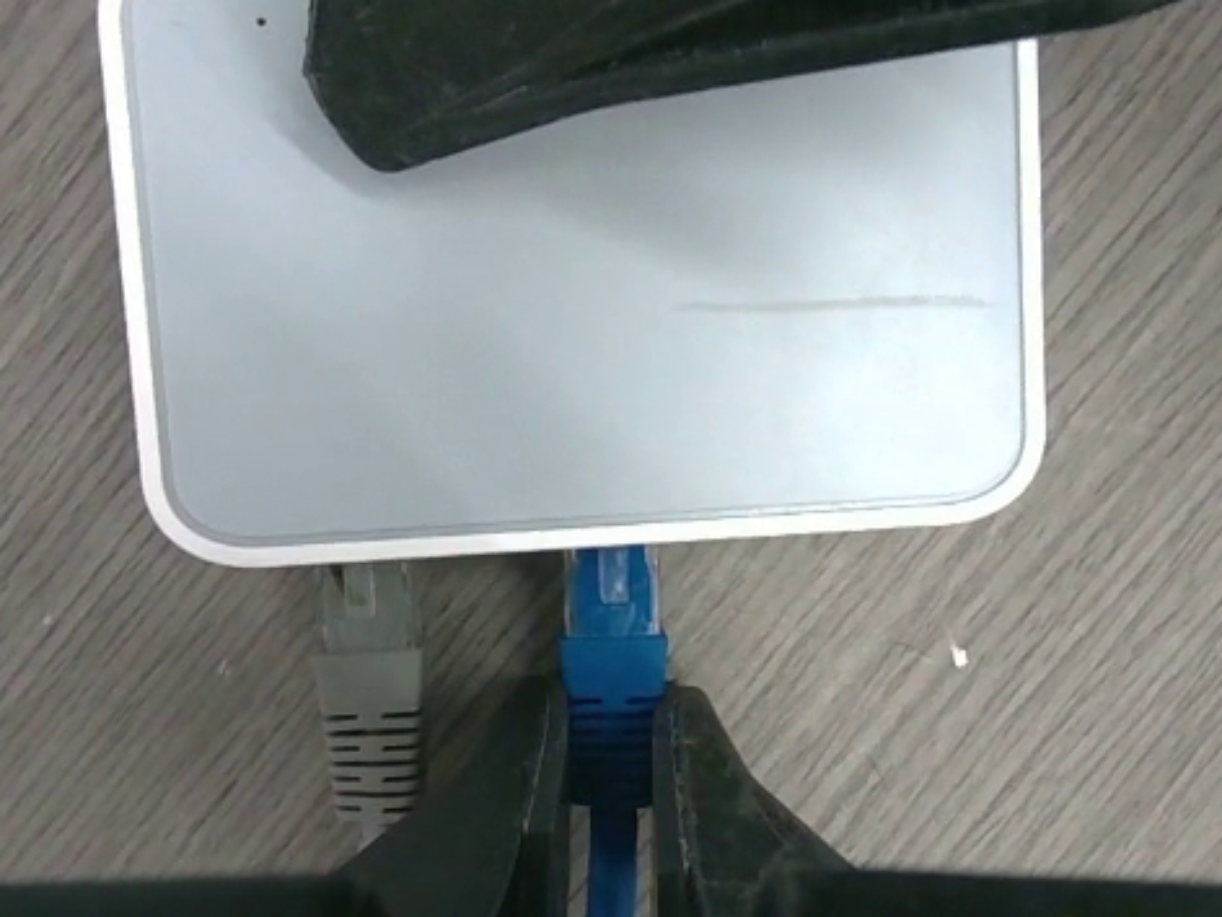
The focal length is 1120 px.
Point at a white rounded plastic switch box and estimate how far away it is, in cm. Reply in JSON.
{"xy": [658, 325], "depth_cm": 12.5}
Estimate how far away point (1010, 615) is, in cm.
15.6
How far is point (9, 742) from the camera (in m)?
0.15
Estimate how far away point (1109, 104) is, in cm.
14.9
